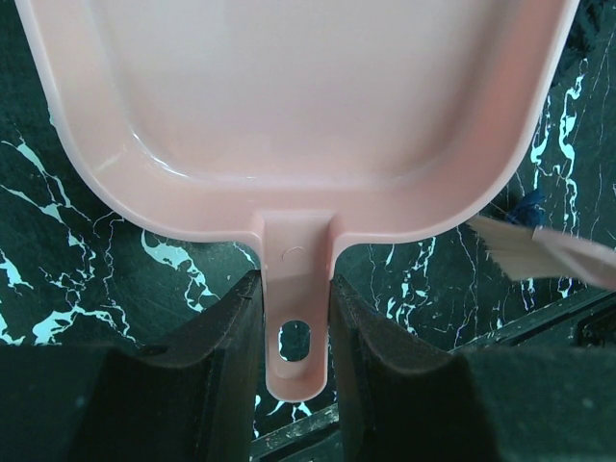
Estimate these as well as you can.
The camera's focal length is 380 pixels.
Query: The point at (471, 186) closer than 7 centimeters to the lens? (Y/N)
Result: N
Query: What's the depth of the point at (57, 413) in this frame (centimetres)?
Result: 3.1
Query: Tell me: the point at (407, 235) or the point at (419, 323), which is nearer the camera?
Result: point at (407, 235)
Query: How far does the camera sit from the point at (359, 178) (centimetres)?
Result: 14.2
Query: What's the depth to the point at (269, 95) (centimetres)?
Result: 12.8
Query: Give me the depth of the point at (350, 266). Answer in centimetres.
Result: 30.5
